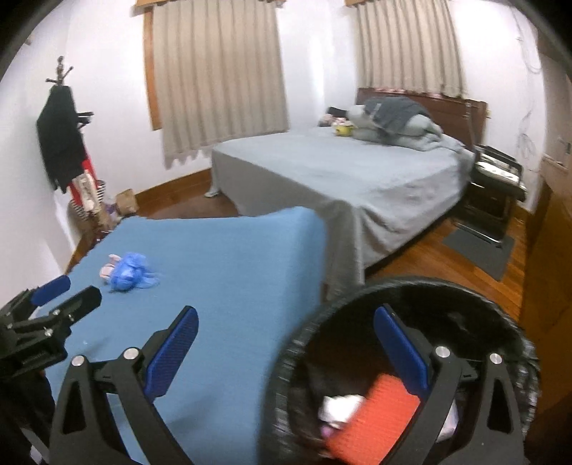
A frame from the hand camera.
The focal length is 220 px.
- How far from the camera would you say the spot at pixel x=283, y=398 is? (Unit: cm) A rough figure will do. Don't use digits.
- Sixteen centimetres
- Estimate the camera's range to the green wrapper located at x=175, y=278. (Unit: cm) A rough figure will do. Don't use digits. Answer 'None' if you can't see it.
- None
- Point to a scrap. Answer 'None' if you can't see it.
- x=107, y=270
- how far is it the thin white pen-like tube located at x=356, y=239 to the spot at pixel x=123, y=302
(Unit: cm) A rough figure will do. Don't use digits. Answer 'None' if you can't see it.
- None
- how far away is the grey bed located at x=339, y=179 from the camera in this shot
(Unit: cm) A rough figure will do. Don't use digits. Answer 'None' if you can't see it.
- Seventy-nine centimetres
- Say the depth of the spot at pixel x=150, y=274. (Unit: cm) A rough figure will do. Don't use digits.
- Thirty-five centimetres
